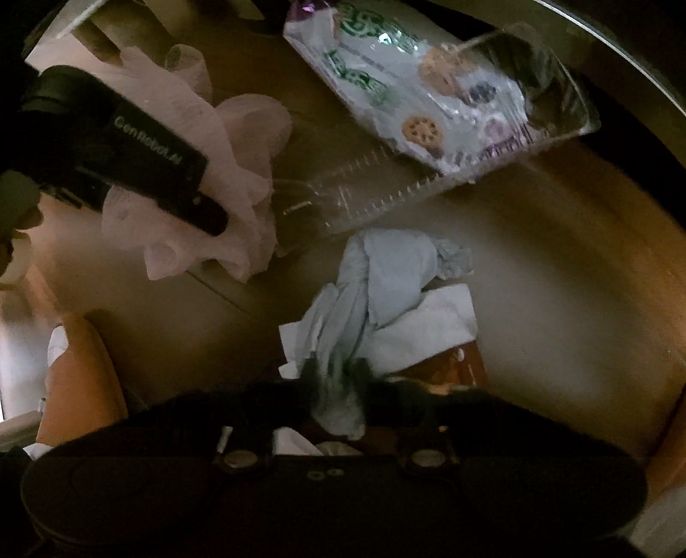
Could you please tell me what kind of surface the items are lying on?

A brown, wood-like surface

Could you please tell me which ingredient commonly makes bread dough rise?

Yeast

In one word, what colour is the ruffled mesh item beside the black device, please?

Pink

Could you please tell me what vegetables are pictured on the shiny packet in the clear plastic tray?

The packet actually shows cookies or biscuits, not vegetables.

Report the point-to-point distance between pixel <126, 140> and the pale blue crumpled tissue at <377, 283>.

~136 mm.

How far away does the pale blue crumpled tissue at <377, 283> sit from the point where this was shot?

~168 mm.

